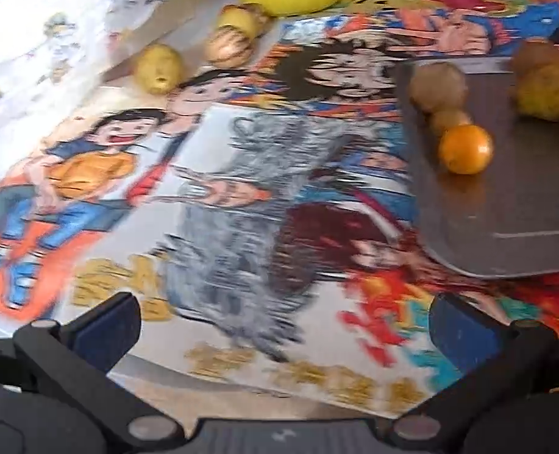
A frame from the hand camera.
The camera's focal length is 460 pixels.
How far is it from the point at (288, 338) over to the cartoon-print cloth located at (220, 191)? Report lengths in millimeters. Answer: The point at (288, 338) and the cartoon-print cloth located at (220, 191) sit about 143 millimeters from each other.
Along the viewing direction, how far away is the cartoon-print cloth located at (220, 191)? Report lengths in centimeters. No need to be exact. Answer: The depth of the cartoon-print cloth located at (220, 191) is 31 centimeters.
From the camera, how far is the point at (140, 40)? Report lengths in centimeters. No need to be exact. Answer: The point at (140, 40) lies at roughly 50 centimeters from the camera.
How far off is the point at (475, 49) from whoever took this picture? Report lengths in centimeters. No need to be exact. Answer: The z-distance from the camera to the point at (475, 49) is 45 centimeters.
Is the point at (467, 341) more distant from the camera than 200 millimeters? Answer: no
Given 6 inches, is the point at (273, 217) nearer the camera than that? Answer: no
